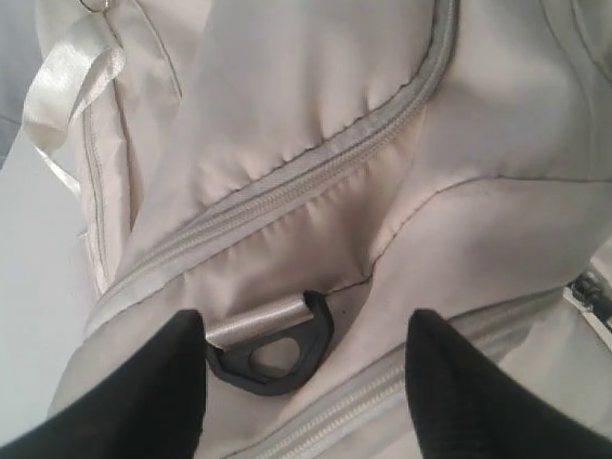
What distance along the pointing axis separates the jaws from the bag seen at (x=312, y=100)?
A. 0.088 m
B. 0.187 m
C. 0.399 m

A

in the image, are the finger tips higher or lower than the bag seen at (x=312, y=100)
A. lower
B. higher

A

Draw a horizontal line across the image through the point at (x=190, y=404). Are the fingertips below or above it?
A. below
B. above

B

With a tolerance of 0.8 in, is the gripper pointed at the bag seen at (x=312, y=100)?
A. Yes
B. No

B

